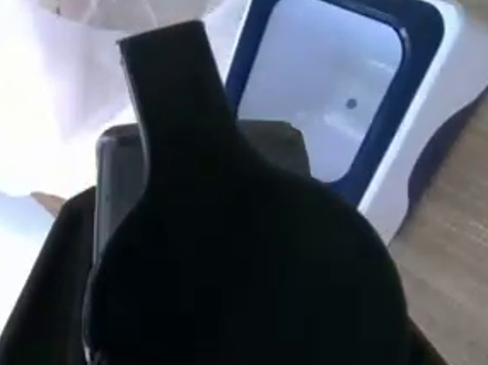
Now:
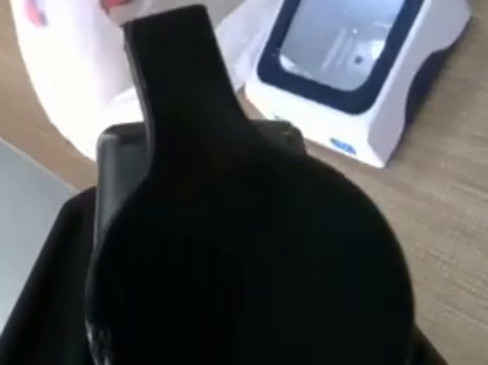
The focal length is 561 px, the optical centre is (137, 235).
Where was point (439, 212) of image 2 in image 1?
[453, 324]
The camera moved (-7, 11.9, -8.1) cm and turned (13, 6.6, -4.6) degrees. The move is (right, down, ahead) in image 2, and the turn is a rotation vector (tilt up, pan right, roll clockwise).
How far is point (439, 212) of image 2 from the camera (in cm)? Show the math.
In image 1: (453, 324)
Lens distortion: small
With the camera's turn undone = (453, 324) rotated by (-13, -6.6, 4.6) degrees = (377, 476)
Parallax in y = 476 - 212 = 264 px
Pixels from centre = 476 - 235 = 241 px
Depth = (focal length * move down - pixels from centre * move ahead) / parallax = (561 * 11.9 - 241 * (-8.1)) / 264 = (6675.9 - (-1952.1)) / 264 = 8628 / 264 = 32.7 cm
